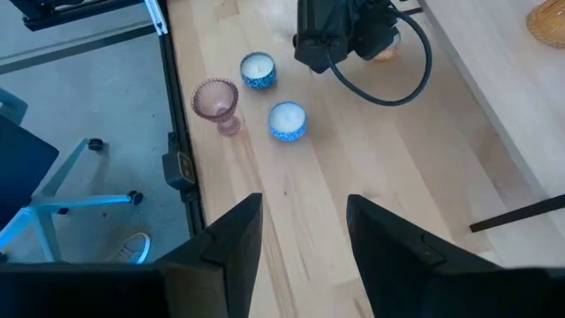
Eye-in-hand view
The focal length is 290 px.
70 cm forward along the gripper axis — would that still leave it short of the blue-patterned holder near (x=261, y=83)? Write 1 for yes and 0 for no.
0
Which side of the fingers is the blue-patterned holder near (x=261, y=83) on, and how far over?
0.045 m to the left
